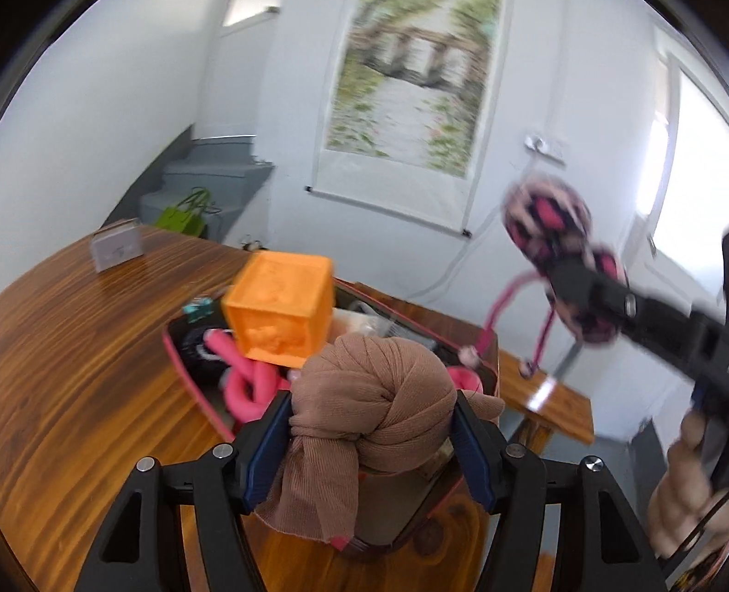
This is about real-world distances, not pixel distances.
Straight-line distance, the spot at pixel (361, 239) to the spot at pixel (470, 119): 74cm.
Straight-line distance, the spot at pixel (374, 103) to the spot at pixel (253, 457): 130cm.
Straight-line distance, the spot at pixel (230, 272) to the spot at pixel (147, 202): 167cm.
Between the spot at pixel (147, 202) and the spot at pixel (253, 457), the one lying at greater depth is the spot at pixel (147, 202).
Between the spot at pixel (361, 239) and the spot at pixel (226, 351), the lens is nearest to the spot at pixel (226, 351).
